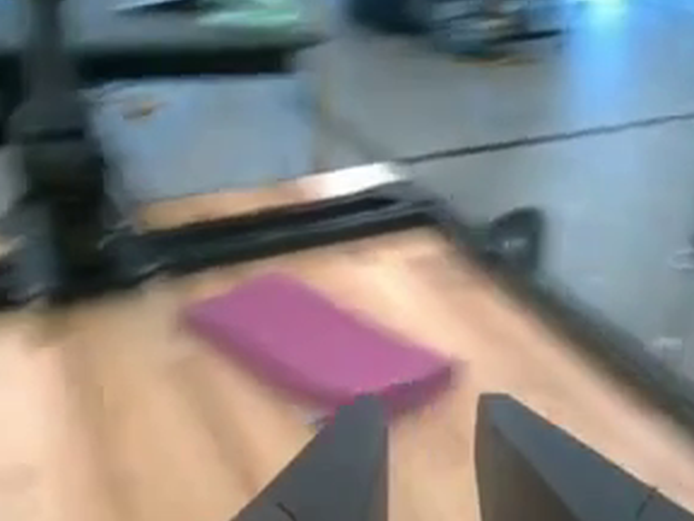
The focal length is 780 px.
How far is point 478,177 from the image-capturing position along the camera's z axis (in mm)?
3177

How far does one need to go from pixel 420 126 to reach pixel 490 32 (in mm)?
1394

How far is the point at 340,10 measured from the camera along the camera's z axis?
5.322m

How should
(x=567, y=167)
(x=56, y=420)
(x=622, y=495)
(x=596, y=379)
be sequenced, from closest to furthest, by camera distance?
(x=622, y=495)
(x=56, y=420)
(x=596, y=379)
(x=567, y=167)

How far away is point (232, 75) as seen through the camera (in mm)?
1058

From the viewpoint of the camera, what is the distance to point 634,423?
0.580m

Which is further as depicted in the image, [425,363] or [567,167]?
[567,167]

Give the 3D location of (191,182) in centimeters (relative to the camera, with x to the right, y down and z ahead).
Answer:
(-58.2, -29.4, 296.5)

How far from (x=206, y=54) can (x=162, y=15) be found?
11.8 centimetres

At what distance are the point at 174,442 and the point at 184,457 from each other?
0.017 meters

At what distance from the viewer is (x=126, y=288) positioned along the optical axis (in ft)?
2.426

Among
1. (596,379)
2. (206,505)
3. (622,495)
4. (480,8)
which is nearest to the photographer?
(622,495)

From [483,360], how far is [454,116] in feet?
10.629

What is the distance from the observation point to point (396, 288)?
0.753 metres

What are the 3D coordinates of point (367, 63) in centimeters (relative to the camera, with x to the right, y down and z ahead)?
(12.4, -114.8, 460.3)

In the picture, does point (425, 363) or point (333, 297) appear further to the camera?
point (333, 297)

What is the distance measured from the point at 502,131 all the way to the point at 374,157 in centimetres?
67.8

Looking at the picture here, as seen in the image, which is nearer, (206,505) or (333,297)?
(206,505)

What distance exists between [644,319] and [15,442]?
2.038m

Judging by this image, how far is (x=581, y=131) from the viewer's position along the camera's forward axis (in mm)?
3632

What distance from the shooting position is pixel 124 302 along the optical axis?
0.726 metres

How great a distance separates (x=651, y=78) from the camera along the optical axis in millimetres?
4329

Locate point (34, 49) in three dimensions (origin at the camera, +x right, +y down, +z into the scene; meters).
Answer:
(-0.262, -0.177, 0.666)
